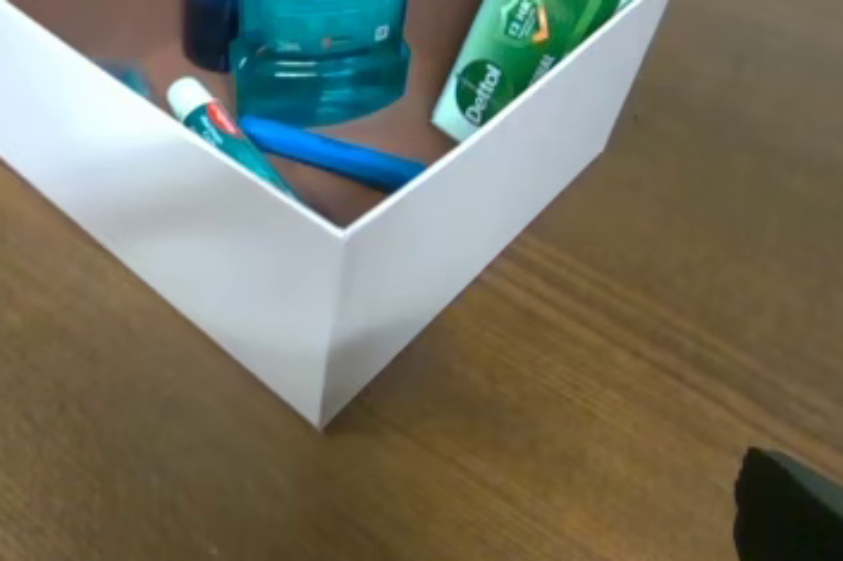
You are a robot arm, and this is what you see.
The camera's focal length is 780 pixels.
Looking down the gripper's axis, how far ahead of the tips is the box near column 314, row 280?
3.8 in or so.
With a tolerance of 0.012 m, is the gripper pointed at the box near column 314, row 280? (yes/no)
no
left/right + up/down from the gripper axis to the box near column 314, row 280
Move the gripper 0.1 in left and 0.9 in down.
